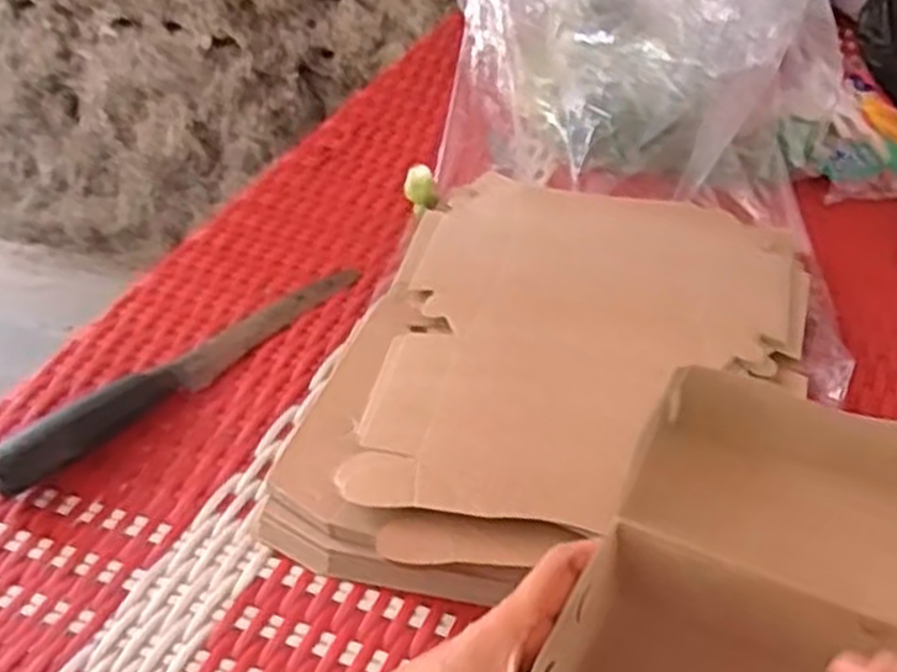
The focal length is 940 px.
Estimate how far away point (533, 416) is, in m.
0.51
